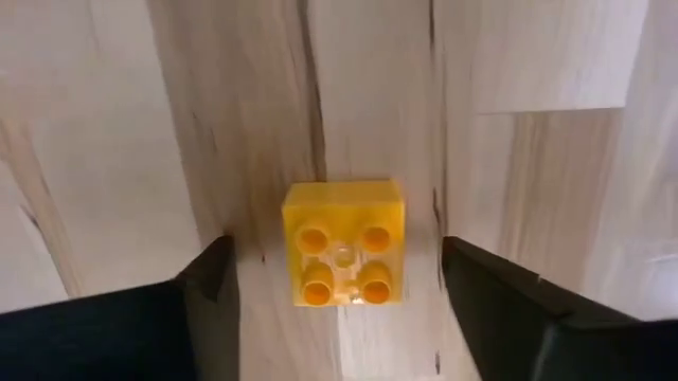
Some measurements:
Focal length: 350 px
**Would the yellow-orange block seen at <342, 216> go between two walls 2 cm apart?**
No.

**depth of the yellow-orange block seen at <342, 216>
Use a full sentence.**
From the viewpoint of this photo, the yellow-orange block seen at <342, 216> is 9 cm away.

